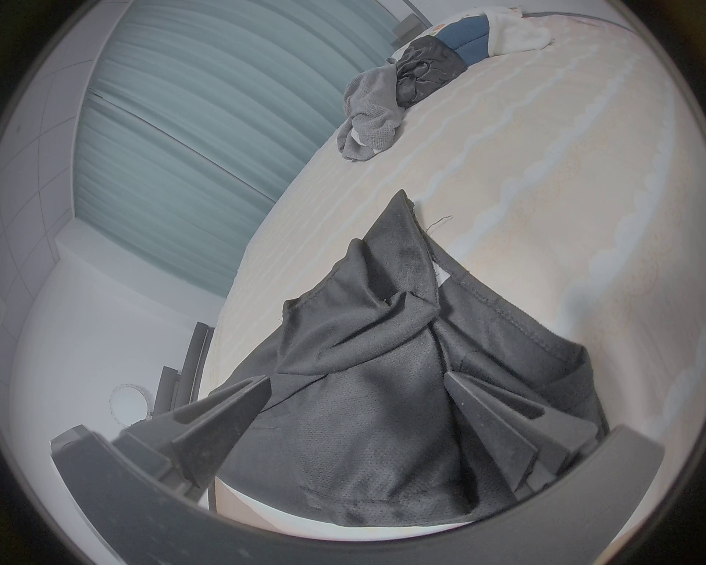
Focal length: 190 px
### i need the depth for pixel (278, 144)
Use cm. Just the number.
118.2

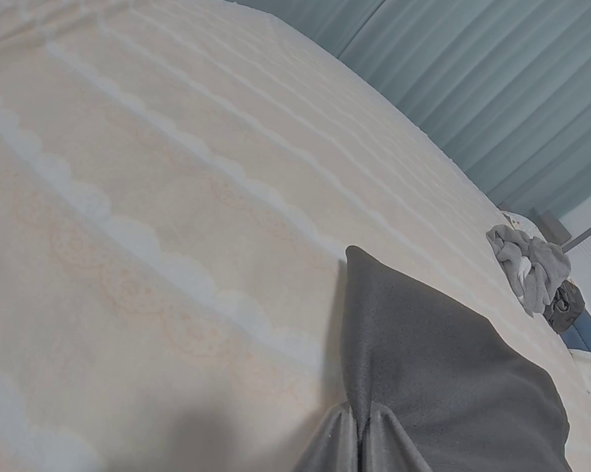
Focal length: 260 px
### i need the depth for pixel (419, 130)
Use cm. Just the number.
99.1

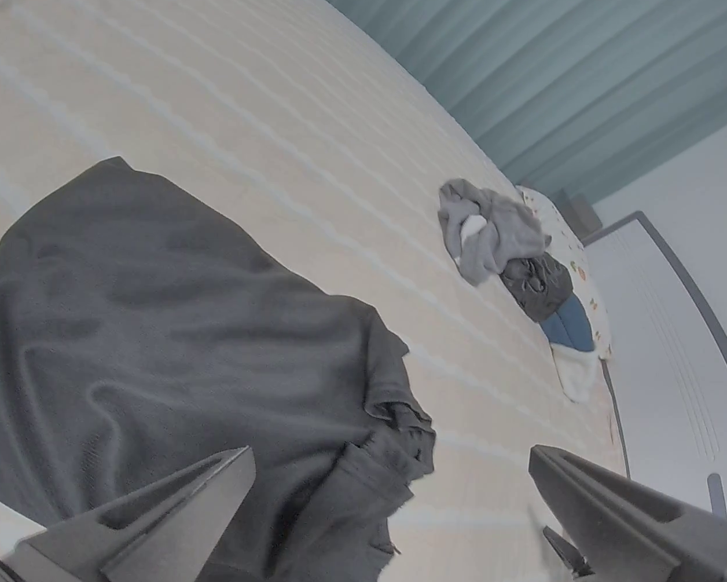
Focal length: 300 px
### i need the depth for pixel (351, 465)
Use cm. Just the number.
18.2

